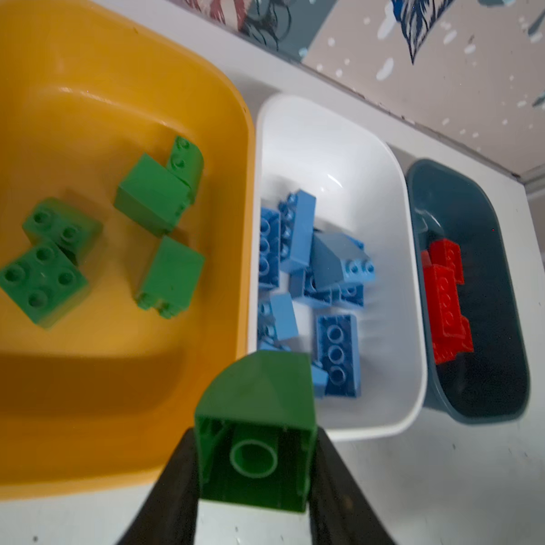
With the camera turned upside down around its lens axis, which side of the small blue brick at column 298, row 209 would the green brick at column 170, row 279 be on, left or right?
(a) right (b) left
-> (a) right
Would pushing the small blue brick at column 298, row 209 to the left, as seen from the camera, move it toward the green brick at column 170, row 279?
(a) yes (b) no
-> (a) yes
